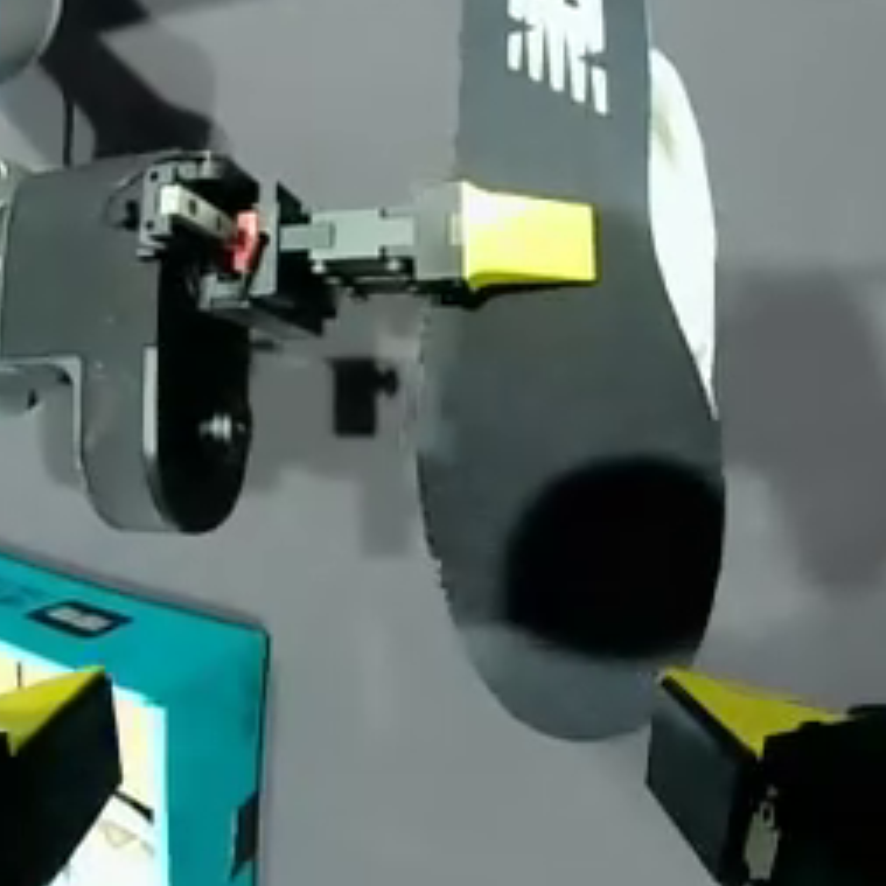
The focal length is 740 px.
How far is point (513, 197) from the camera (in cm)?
19.2
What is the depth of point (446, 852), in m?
0.451
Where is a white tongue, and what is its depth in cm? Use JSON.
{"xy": [677, 155], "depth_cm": 33.6}
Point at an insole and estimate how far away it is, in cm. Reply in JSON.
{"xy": [569, 439], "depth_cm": 20.3}
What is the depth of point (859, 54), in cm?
39.5
